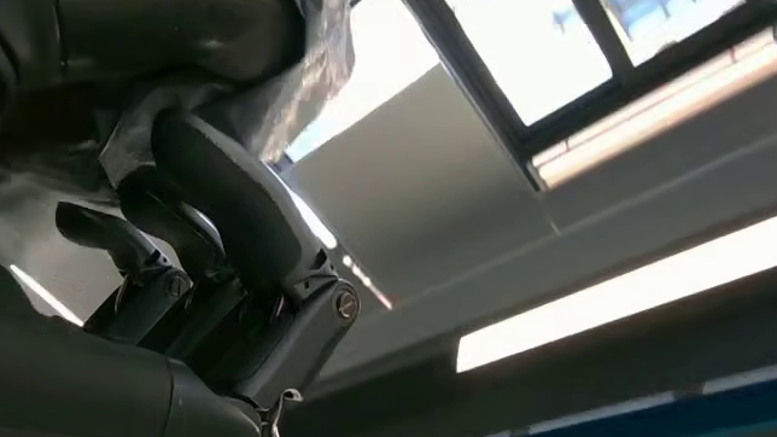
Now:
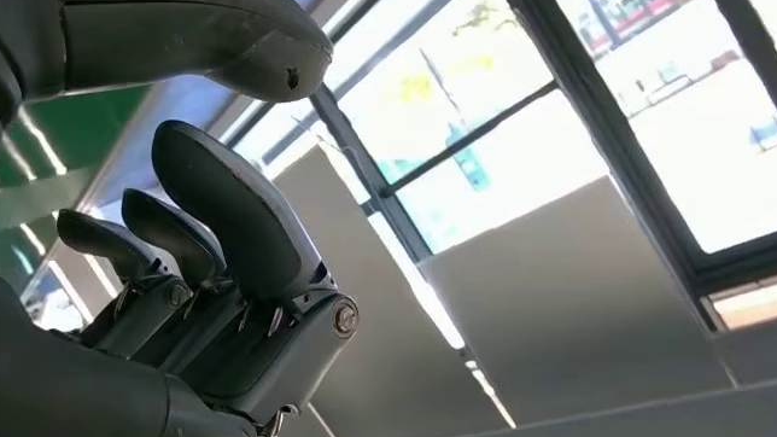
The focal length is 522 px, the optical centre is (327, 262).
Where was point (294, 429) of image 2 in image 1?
hidden
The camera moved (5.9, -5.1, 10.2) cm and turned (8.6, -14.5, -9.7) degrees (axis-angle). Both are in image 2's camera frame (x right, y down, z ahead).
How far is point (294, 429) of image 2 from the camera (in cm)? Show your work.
Same point in image 1: hidden, so can't triangulate
Depth by eye: about 430.3 cm
